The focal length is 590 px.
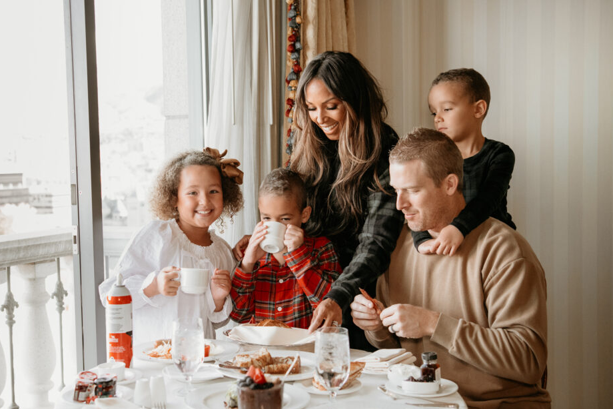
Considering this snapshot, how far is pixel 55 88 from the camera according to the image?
2.51 meters

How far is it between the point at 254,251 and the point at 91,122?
0.80 metres

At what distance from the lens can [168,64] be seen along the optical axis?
3.16m

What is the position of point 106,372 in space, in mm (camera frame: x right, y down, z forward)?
(-496, 416, 1445)

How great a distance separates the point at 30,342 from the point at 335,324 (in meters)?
1.55

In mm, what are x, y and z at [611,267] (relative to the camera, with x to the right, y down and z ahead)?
(1601, 333, 3116)

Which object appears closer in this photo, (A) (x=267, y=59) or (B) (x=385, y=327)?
(B) (x=385, y=327)

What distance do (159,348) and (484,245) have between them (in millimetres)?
1012

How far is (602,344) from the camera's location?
316cm

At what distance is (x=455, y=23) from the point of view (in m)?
3.32

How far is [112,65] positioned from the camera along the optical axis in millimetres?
3625

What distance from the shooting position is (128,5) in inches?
140

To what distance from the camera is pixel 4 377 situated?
239 cm

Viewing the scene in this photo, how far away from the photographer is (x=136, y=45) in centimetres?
361

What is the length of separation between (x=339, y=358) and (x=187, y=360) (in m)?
0.34

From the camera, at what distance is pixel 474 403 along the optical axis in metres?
1.71

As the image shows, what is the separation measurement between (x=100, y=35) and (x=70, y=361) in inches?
65.3

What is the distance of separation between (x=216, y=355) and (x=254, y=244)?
509 millimetres

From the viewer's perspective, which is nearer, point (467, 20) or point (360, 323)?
point (360, 323)

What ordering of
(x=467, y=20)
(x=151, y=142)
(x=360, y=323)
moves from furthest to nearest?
(x=151, y=142), (x=467, y=20), (x=360, y=323)

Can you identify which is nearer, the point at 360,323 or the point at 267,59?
the point at 360,323

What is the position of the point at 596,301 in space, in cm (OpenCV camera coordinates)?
(154, 51, 315)

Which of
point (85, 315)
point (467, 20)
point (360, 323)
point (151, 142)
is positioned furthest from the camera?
point (151, 142)
